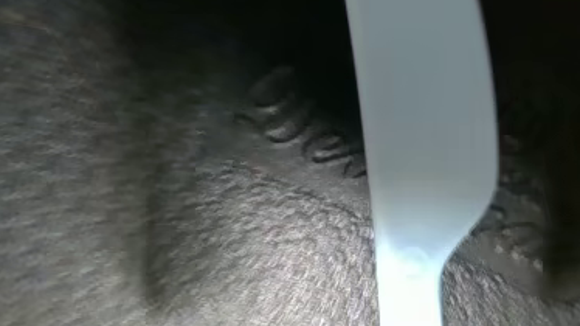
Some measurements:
[request] Work out how far the surface at 138,188 is from the surface at 568,70.
A: 8 cm B: 6 cm
[reply] A
[request] how far away is the surface at 515,278 from the camera in this shot
A: 7 cm B: 3 cm C: 10 cm D: 5 cm
[reply] C
[request] Tell me the distance from the viewpoint to the surface at 568,70.
A: 4 cm B: 8 cm
[reply] B
[request] Tell me the distance from the viewpoint to the surface at 152,222.
A: 10 cm B: 7 cm
[reply] A
